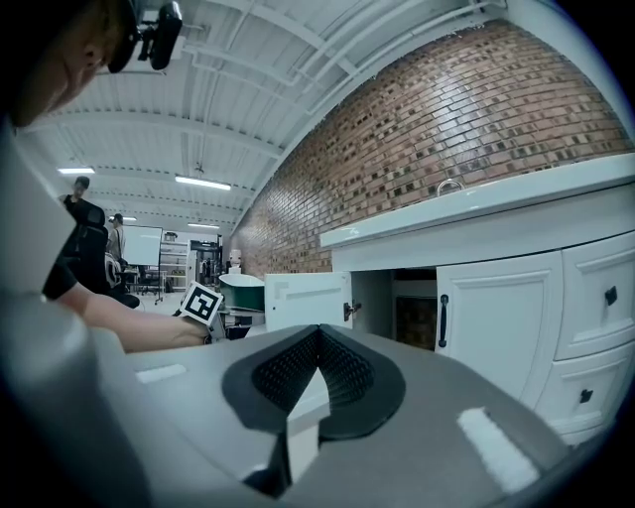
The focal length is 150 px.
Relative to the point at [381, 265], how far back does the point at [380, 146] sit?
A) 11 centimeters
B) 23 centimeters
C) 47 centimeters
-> C)
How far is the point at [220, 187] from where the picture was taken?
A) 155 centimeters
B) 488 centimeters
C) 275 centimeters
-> C)
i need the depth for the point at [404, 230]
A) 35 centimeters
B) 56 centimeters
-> A)
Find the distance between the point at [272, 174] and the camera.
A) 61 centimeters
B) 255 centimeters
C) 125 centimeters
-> B)
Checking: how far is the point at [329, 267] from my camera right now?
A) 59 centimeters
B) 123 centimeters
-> B)
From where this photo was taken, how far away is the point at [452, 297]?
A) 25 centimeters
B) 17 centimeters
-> A)
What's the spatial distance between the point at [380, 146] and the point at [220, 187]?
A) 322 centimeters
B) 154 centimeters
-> A)
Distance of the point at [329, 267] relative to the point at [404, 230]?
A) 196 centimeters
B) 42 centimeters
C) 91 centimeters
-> C)
